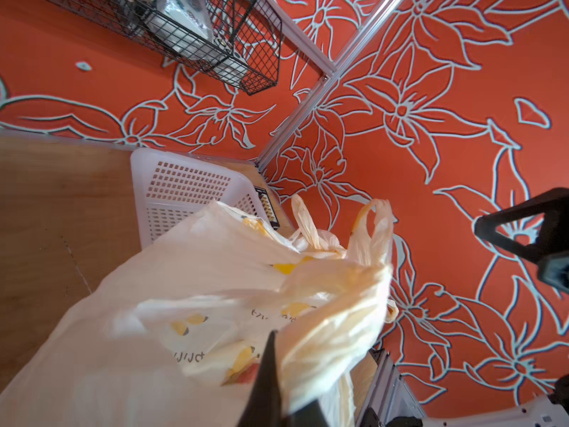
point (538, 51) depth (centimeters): 51.2
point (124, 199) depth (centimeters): 45.3
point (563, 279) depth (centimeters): 20.1
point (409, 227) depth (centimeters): 68.6
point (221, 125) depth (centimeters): 68.3
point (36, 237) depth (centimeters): 33.3
